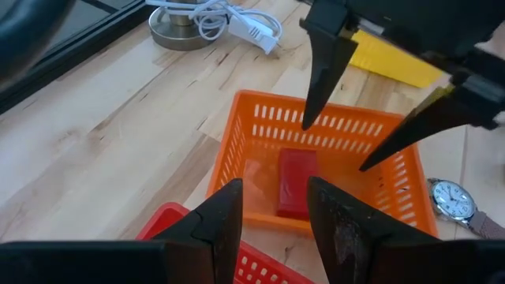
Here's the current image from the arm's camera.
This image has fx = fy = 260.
Input: on the wrist cam picture how far up or down is the brown strap at pixel (484, 227) from where the fingers aim
Report lengths in mm.
Output: down by 90 millimeters
Input: Does the brown strap at pixel (484, 227) lie left or right of the jaws?
Output: right
Input: How far should the end effector advance along its axis to be level with the watch at pixel (454, 206) in mm?
Output: 102 millimeters
Input: sideways offset the orange basket at pixel (349, 129) vs gripper
Report lengths in mm.
Output: right by 79 millimeters
Input: Lateral shift needed to align the end effector with the red block at pixel (297, 160) in mm?
Output: right by 29 millimeters
Input: Left of the end effector or right of it, where's the watch at pixel (454, 206)?
Output: right
Input: How much approach distance remains between the fingertips and the red block at pixel (297, 160) in mm?
Output: 120 millimeters
